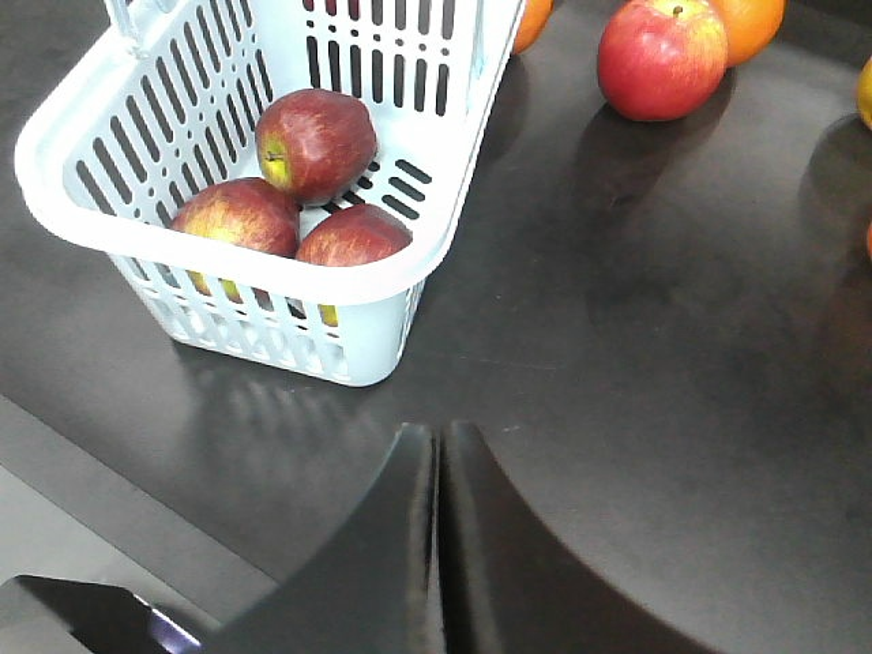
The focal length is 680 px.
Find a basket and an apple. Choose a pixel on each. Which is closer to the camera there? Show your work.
Basket: at (150, 121), depth ~ 36.6 cm
Apple: at (661, 57), depth ~ 46.4 cm
Depths: 36.6 < 46.4
Closer: basket
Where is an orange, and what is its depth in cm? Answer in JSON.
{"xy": [758, 27], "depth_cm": 51.0}
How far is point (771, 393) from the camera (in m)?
0.424
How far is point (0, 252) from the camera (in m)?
0.436
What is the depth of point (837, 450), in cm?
40.5
